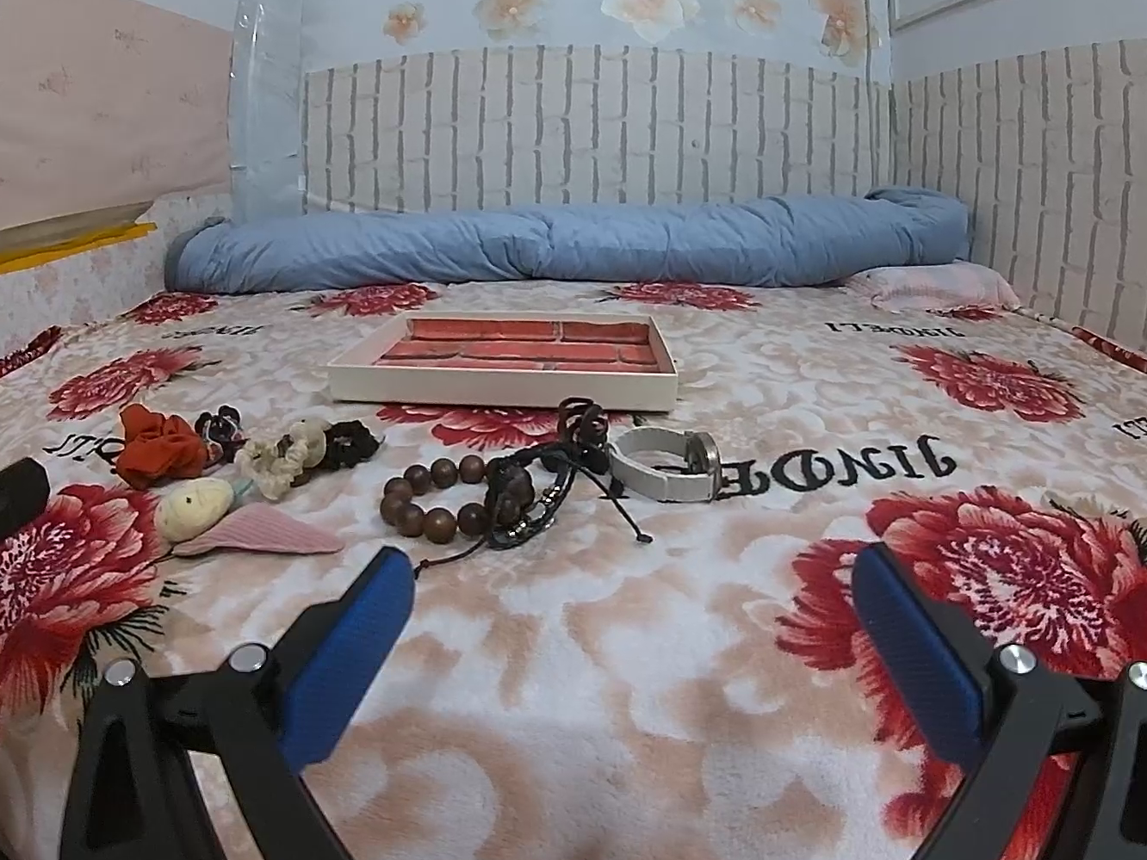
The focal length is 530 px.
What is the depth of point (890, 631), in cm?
8.7
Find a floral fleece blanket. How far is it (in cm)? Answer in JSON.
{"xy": [602, 737], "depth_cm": 16.0}
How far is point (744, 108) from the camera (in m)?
1.382
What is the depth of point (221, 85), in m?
1.021
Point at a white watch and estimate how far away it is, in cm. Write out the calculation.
Location: (703, 477)
Opposite edges: (610, 461), (720, 465)
Size in pixels = √((720 − 610)² + (465 − 461)²) = 110 px
Actual size ≈ 7.3 cm
Depth = focal length × actual size / size in pixels = 530 × 7.3 / 110 = 35.2 cm
